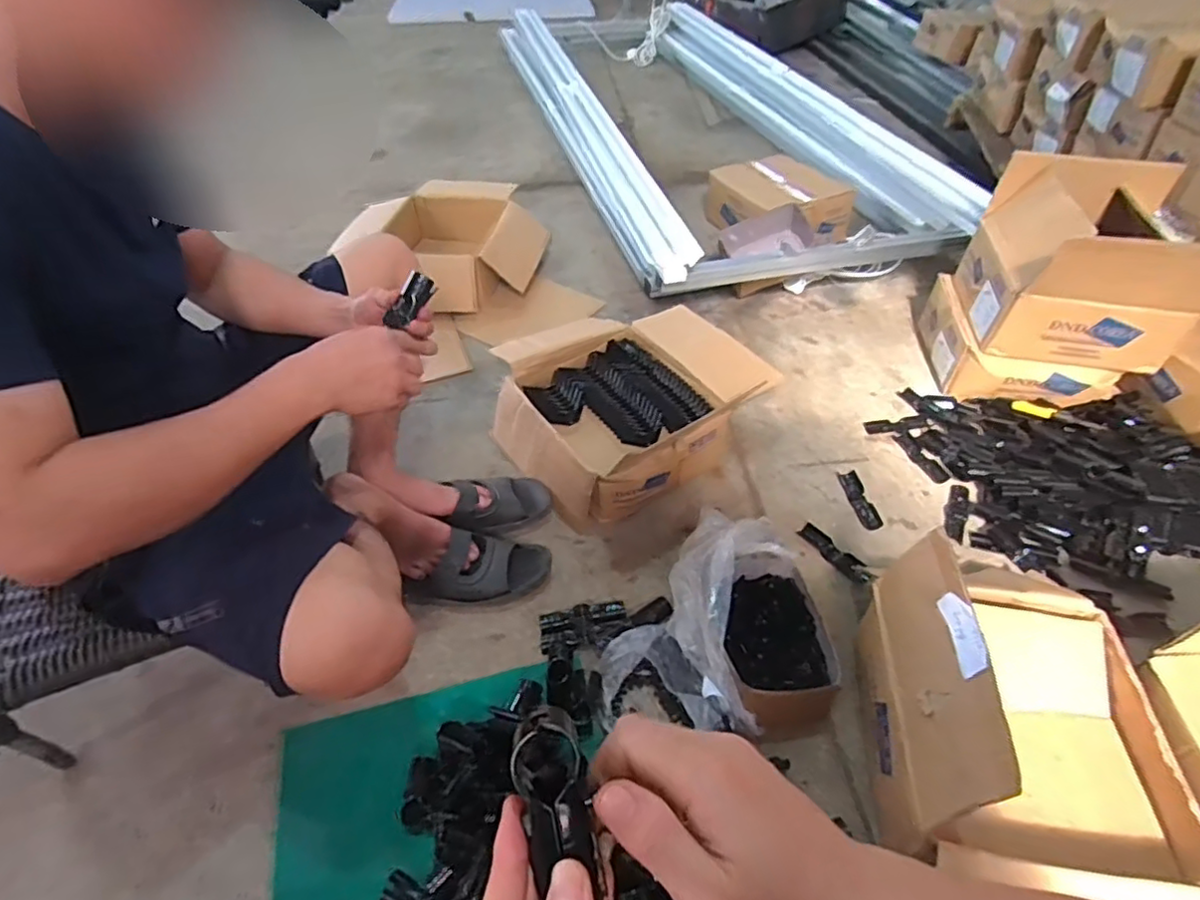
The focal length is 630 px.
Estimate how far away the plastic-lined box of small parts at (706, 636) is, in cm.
89.7
